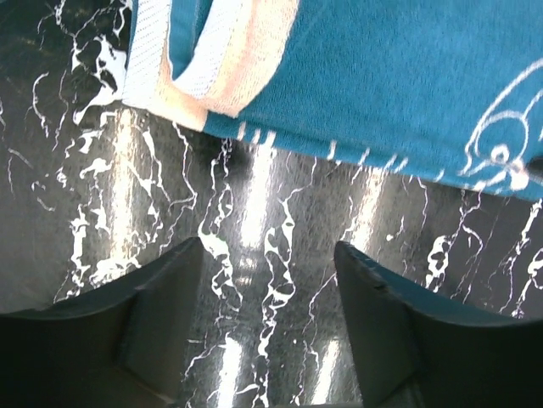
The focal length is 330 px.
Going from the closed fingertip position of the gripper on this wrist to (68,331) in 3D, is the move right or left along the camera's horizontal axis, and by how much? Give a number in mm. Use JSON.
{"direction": "left", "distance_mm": 31}

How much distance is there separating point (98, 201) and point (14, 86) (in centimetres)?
8.7

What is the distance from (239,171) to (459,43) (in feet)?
0.617

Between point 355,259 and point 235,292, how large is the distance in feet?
0.617

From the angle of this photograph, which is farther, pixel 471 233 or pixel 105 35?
pixel 471 233

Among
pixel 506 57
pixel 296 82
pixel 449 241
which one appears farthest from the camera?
pixel 449 241

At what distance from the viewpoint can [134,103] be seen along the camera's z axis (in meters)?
0.202

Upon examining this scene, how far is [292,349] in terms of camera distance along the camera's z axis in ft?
1.049

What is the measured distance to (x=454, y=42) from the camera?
0.240 m

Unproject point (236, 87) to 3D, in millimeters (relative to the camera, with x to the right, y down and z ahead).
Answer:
(-23, -77, 211)

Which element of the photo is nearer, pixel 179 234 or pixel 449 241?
pixel 179 234

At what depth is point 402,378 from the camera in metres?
0.075

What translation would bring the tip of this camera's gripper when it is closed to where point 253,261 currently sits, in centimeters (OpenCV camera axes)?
(-1.5, 2.7, 13.2)

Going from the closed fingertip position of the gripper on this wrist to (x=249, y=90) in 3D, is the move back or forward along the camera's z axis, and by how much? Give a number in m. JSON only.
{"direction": "forward", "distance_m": 0.066}

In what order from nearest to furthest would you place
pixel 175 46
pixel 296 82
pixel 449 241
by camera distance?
pixel 175 46 → pixel 296 82 → pixel 449 241

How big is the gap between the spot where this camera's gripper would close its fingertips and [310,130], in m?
0.118

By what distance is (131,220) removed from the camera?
0.249m

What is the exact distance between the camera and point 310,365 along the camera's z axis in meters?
0.331

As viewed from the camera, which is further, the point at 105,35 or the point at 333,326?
the point at 333,326

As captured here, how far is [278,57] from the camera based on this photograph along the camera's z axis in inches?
8.44

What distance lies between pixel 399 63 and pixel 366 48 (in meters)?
0.028

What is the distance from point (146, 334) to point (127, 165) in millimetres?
179

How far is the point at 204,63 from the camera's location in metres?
0.200

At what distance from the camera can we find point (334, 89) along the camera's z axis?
0.231 meters

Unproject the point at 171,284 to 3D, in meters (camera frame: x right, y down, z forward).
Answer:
(-0.032, 0.024, 0.105)

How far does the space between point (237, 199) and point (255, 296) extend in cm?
9.1

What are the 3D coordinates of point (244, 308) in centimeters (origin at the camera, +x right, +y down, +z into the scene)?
(-2.5, 9.0, 29.4)
